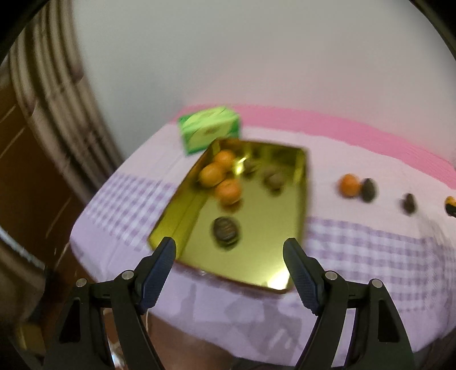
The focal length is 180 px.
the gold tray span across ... 18.9 centimeters
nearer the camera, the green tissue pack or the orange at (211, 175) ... the orange
